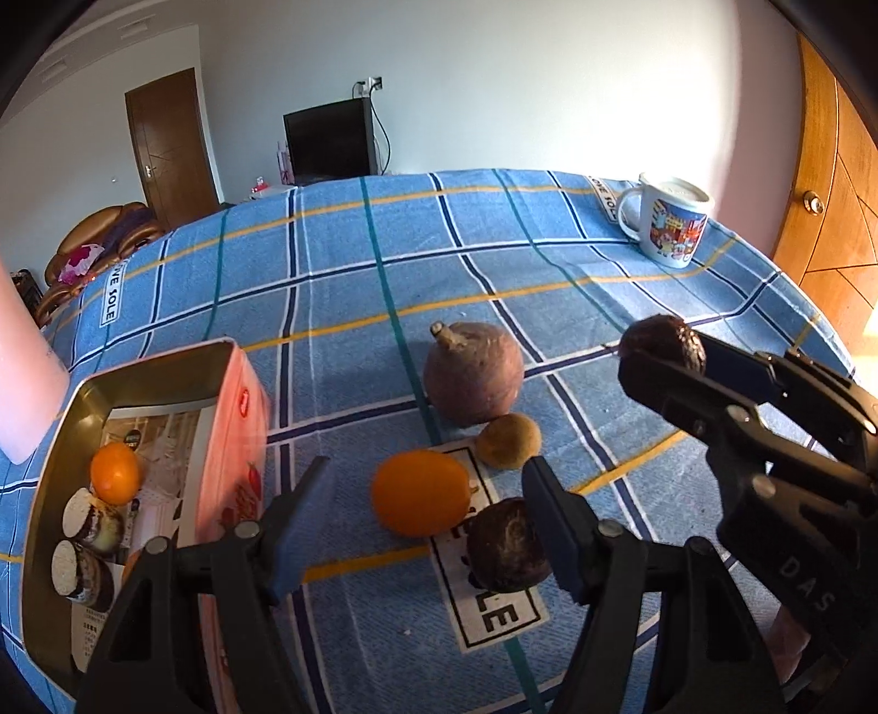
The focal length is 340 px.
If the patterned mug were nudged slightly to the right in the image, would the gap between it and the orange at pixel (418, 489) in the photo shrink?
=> No
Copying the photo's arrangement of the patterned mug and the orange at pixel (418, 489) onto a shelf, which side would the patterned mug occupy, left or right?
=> Right
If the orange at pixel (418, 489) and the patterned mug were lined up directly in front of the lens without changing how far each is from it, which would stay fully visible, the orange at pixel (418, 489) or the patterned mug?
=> The orange
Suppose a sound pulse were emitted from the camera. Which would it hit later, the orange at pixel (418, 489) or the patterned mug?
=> The patterned mug
